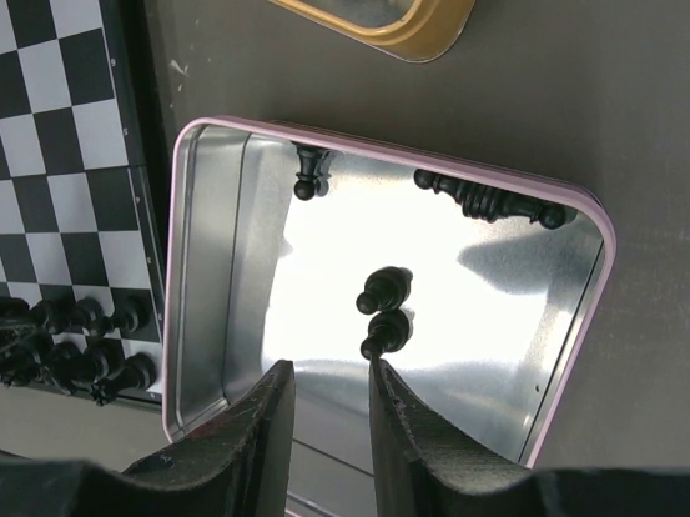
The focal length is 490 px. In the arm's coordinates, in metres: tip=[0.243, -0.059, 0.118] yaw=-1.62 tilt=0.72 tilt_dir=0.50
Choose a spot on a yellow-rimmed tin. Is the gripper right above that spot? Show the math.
Yellow-rimmed tin: at (432, 50)
Going straight down, the gripper lands at: (422, 292)
Error right in the picture ≈ 0.002 m
Error up in the picture ≈ 0.106 m
Picture right, in the arm's axes = (cos(yaw), sin(yaw)) = (cos(-1.62), sin(-1.62)) = (-0.049, -0.999)
Picture up, in the arm's axes = (-sin(yaw), cos(yaw)) = (0.999, -0.049)
Move = error right * picture right + error up * picture up = 0.002 * (-0.049, -0.999) + 0.106 * (0.999, -0.049) = (0.106, -0.007) m
Goal = tip + move = (0.243, -0.059) + (0.106, -0.007) = (0.349, -0.066) m
Distance to move = sqrt(0.106^2 + (-0.007)^2) = 0.106 m
Lined up (within 0.02 m)? 0.106 >= 0.02, so no
